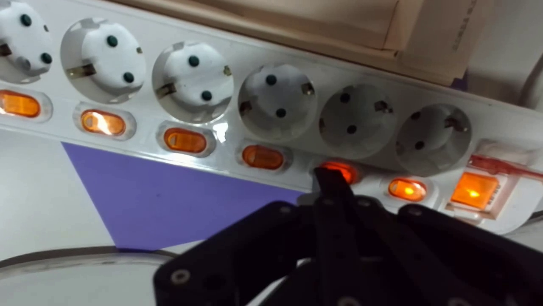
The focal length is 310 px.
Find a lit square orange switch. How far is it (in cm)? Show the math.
Location: (474, 190)
Opposite edges: (457, 184), (493, 195)
Apparent size = √((493 - 457)² + (195 - 184)²) = 38 px
Real size ≈ 2.2 cm
Depth = focal length × real size / apparent size = 310 × 2.2 / 38 = 17.9 cm
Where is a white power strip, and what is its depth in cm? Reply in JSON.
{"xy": [231, 138], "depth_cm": 16.5}
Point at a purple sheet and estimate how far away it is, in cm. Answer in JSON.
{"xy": [178, 203], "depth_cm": 22.1}
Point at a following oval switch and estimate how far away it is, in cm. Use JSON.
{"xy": [345, 171], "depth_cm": 17.0}
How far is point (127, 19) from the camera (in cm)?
14.2
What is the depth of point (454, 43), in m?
0.156
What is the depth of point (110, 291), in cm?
24.5
